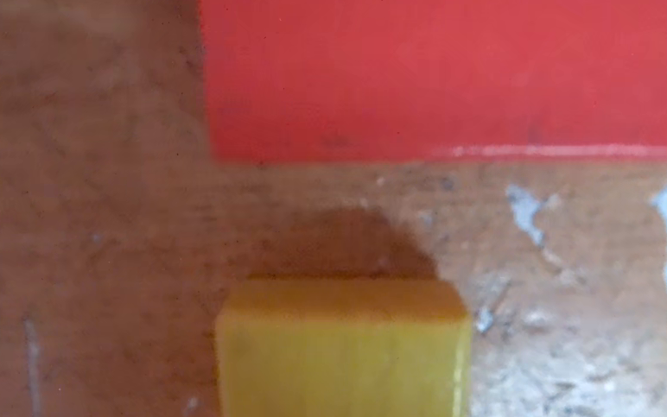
the spot at pixel x=419, y=332 to the spot at pixel x=405, y=235 straight line (millimeters) = 15
camera-to-spot at pixel x=64, y=73 distance (millimeters) = 71
depth at the spot at pixel x=624, y=78 (millimeters) = 62
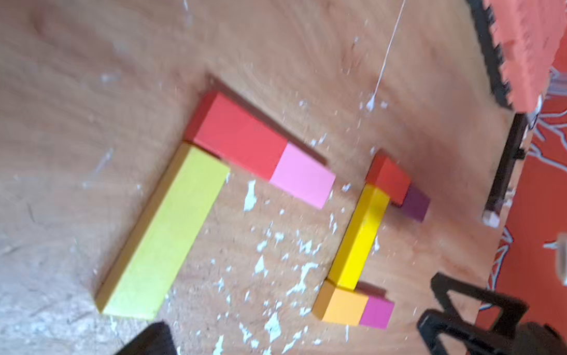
the spot at pixel x=399, y=192 to the spot at pixel x=79, y=139 straight line (millimeters) = 273
camera-to-spot at pixel x=554, y=83 distance (millimeters) = 710
depth at the spot at pixel x=399, y=192 (millimeters) = 348
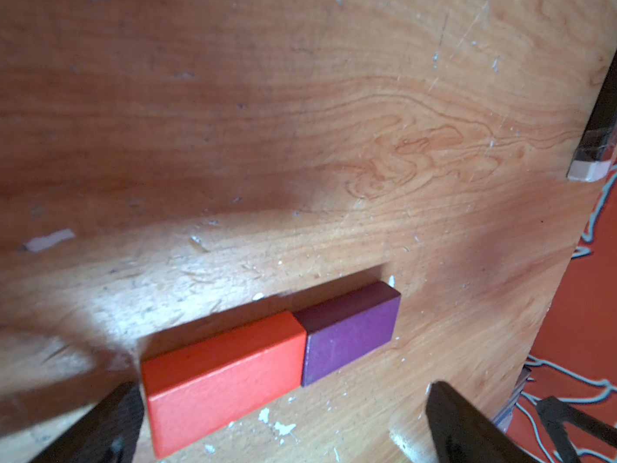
the spot at pixel x=45, y=194 to the spot at pixel x=569, y=319 straight line (millimeters) = 658
camera-to-spot at pixel x=45, y=194 distance (millimeters) = 64
depth at the spot at pixel x=609, y=207 (millimeters) = 450
